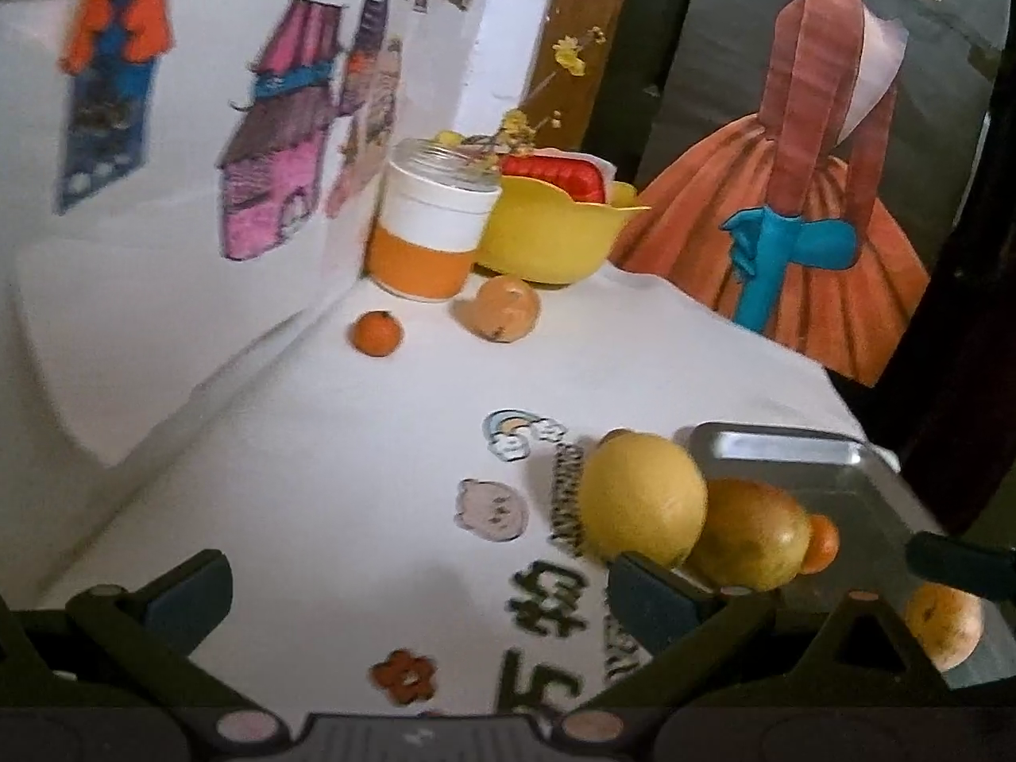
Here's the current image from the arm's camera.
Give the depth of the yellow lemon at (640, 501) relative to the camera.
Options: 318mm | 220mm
220mm
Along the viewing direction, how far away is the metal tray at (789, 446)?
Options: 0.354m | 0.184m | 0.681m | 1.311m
0.354m
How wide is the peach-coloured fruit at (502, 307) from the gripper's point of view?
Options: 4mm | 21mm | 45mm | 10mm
45mm
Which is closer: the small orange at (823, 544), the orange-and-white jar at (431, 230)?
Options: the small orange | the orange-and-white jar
the small orange
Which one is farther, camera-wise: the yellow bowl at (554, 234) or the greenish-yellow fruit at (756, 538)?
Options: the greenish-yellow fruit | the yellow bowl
the yellow bowl
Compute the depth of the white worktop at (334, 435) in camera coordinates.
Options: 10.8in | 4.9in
10.8in
